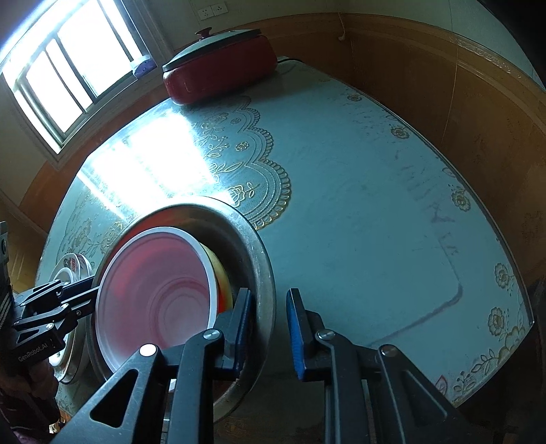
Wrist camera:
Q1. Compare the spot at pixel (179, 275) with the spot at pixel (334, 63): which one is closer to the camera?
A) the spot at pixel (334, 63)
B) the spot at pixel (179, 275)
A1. B)

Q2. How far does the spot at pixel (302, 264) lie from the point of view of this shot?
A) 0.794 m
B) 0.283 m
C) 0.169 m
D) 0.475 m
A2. C)

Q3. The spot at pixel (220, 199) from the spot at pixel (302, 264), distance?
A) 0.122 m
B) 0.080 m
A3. A)

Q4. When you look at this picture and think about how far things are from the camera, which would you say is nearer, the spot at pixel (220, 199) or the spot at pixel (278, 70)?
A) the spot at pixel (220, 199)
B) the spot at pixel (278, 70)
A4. A)

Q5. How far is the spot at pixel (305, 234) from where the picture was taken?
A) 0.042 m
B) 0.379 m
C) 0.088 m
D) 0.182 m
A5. D)

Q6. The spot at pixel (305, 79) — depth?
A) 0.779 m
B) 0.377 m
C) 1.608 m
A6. B)

